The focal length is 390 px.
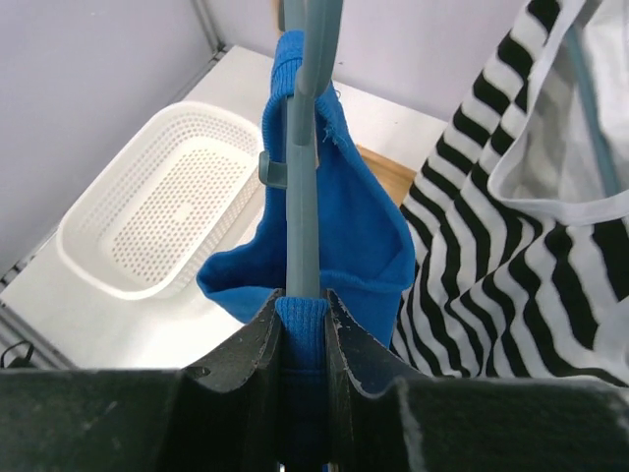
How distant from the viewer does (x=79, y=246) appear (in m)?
0.63

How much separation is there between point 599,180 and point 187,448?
0.25 m

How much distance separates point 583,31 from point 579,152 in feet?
0.24

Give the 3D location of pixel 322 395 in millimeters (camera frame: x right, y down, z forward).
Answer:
(2, 41, 100)

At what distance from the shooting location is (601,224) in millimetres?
191

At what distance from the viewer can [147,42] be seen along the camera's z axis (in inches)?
30.66

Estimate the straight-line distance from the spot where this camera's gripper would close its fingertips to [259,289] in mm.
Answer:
54

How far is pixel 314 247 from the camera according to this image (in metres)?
0.12

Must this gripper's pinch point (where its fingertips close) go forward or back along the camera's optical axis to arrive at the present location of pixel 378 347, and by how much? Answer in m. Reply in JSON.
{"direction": "back", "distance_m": 0.062}

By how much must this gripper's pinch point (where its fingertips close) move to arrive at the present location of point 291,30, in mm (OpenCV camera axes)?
(-6, -104, 5)

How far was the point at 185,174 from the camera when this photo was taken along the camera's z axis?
2.410ft

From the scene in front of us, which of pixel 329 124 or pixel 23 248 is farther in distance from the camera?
pixel 23 248

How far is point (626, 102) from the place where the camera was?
20.3 centimetres

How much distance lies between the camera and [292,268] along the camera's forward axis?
4.55 inches

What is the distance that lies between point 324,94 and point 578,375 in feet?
0.72

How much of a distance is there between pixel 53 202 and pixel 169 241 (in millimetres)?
293

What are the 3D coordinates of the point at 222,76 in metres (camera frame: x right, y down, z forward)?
(-0.204, -0.362, 0.850)

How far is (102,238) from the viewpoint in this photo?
68.5cm

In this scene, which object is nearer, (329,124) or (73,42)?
(329,124)

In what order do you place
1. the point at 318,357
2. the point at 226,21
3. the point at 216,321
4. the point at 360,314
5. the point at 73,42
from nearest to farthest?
the point at 318,357 → the point at 360,314 → the point at 216,321 → the point at 73,42 → the point at 226,21

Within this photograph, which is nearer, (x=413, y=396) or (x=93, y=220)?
(x=413, y=396)

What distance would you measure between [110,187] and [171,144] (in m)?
0.14

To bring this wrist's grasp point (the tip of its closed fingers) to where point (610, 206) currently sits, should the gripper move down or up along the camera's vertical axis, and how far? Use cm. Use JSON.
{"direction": "up", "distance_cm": 3.6}

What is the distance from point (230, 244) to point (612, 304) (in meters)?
0.56

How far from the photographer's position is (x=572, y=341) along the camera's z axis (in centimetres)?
21.2

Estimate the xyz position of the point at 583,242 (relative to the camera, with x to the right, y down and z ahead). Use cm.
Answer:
(14.4, 0.2, 20.3)

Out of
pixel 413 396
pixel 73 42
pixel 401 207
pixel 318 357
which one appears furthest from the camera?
pixel 73 42
